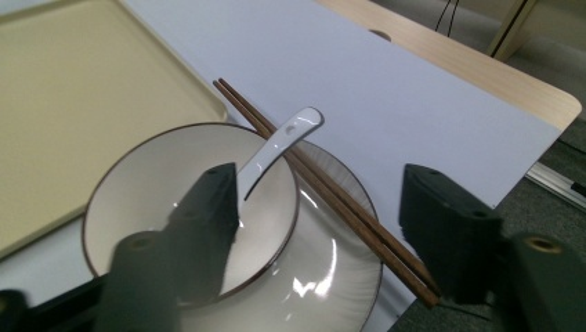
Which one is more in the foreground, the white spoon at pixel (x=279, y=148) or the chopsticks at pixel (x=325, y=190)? white spoon
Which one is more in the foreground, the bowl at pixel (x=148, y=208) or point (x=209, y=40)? bowl at pixel (x=148, y=208)
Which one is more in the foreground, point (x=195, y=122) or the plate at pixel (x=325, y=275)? plate at pixel (x=325, y=275)
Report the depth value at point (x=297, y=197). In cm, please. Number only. 16.4
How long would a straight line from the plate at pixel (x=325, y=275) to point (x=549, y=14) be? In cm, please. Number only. 139.2
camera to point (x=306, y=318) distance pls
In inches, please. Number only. 7.1
